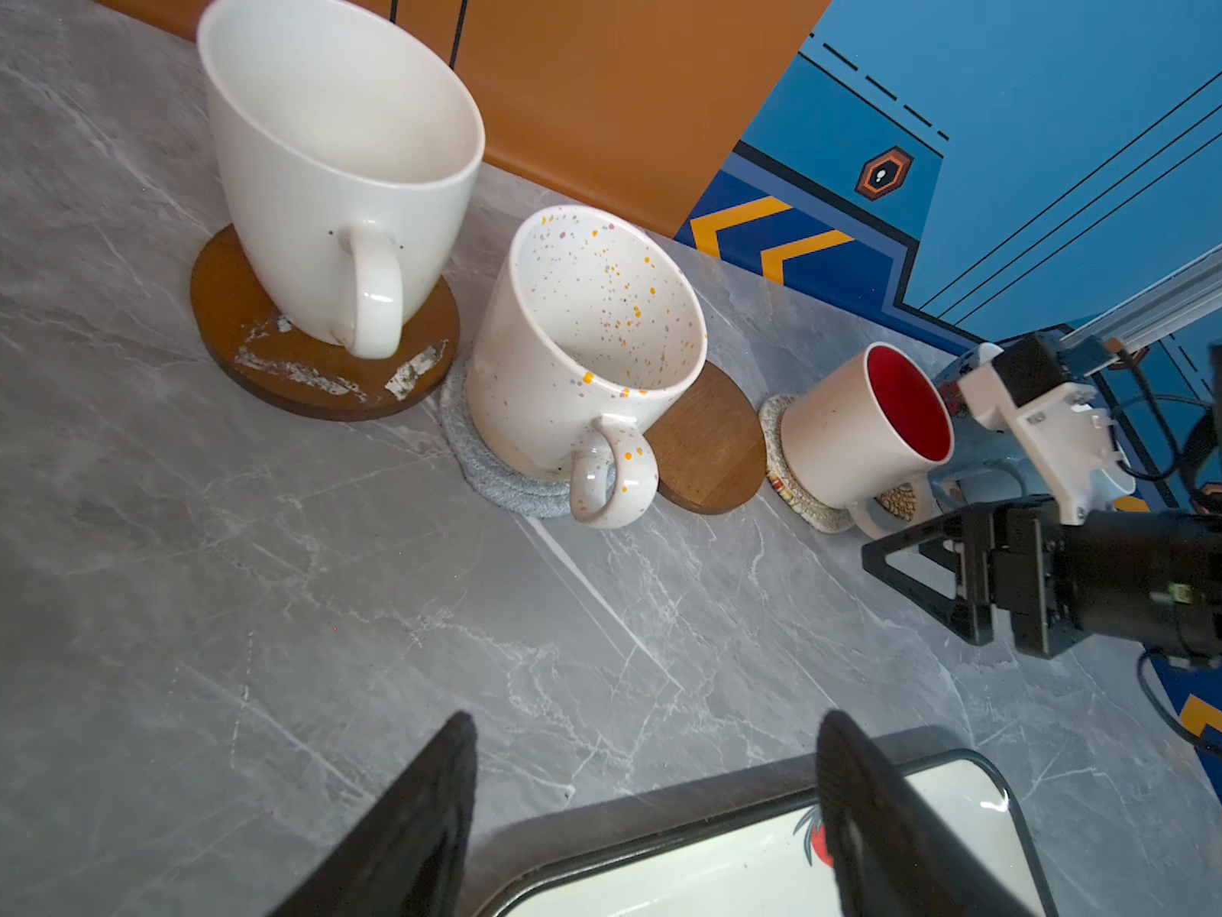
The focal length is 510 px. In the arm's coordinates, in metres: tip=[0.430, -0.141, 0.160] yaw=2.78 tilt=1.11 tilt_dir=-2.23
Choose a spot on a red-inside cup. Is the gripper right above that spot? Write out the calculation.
Red-inside cup: at (910, 403)
Where the gripper would land: (455, 779)
Gap right in the picture ≈ 0.253 m
Gap up in the picture ≈ 0.210 m
Picture right, in the arm's axes = (cos(yaw), sin(yaw)) = (cos(2.78), sin(2.78)) = (-0.935, 0.354)
Picture up, in the arm's axes = (-sin(yaw), cos(yaw)) = (-0.354, -0.935)
Move = gap right × picture right + gap up × picture up = 0.253 × (-0.935, 0.354) + 0.210 × (-0.354, -0.935) = (-0.311, -0.107) m
Goal = tip + move = (0.430, -0.141) + (-0.311, -0.107) = (0.119, -0.248) m
Distance to move = √((-0.311)² + (-0.107)²) = 0.329 m
Lined up (within 0.02 m)? 0.329 ≥ 0.02, so no
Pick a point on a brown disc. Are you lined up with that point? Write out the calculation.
Brown disc: at (706, 437)
Where the gripper would land: (455, 779)
Gap right in the picture ≈ 0.122 m
Gap up in the picture ≈ 0.179 m
Picture right, in the arm's axes = (cos(yaw), sin(yaw)) = (cos(2.78), sin(2.78)) = (-0.935, 0.354)
Picture up, in the arm's axes = (-sin(yaw), cos(yaw)) = (-0.354, -0.935)
Move = gap right × picture right + gap up × picture up = 0.122 × (-0.935, 0.354) + 0.179 × (-0.354, -0.935) = (-0.177, -0.124) m
Goal = tip + move = (0.430, -0.141) + (-0.177, -0.124) = (0.253, -0.265) m
Distance to move = √((-0.177)² + (-0.124)²) = 0.216 m
Lined up (within 0.02 m)? 0.216 ≥ 0.02, so no
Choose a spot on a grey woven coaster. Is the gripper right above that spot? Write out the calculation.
Grey woven coaster: at (829, 520)
Where the gripper would land: (455, 779)
Gap right in the picture ≈ 0.231 m
Gap up in the picture ≈ 0.149 m
Picture right, in the arm's axes = (cos(yaw), sin(yaw)) = (cos(2.78), sin(2.78)) = (-0.935, 0.354)
Picture up, in the arm's axes = (-sin(yaw), cos(yaw)) = (-0.354, -0.935)
Move = gap right × picture right + gap up × picture up = 0.231 × (-0.935, 0.354) + 0.149 × (-0.354, -0.935) = (-0.269, -0.058) m
Goal = tip + move = (0.430, -0.141) + (-0.269, -0.058) = (0.161, -0.199) m
Distance to move = √((-0.269)² + (-0.058)²) = 0.275 m
Lined up (within 0.02 m)? 0.275 ≥ 0.02, so no
